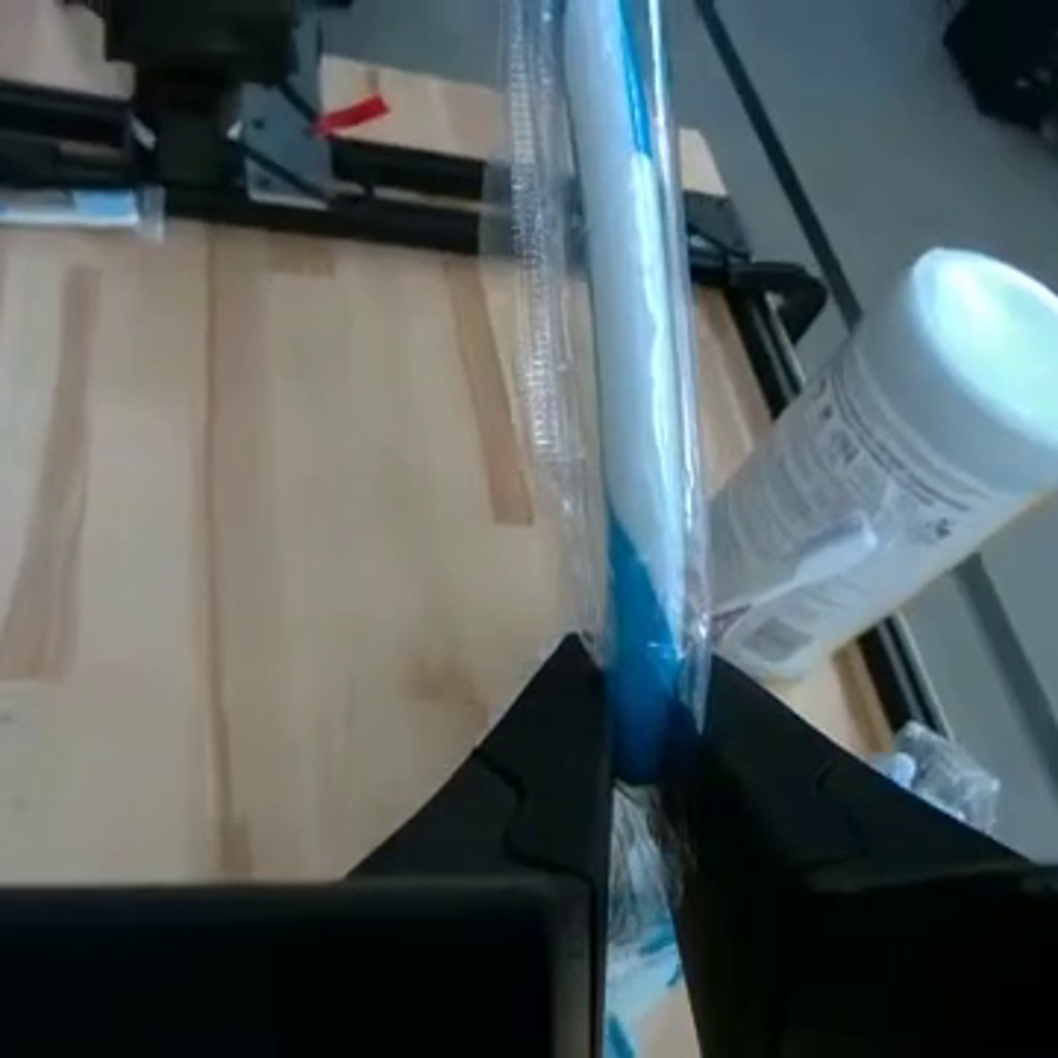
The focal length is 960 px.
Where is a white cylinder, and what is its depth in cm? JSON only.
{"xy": [959, 409], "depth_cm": 35.6}
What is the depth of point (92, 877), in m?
0.354
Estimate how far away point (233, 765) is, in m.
0.394
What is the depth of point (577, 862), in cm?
5.9
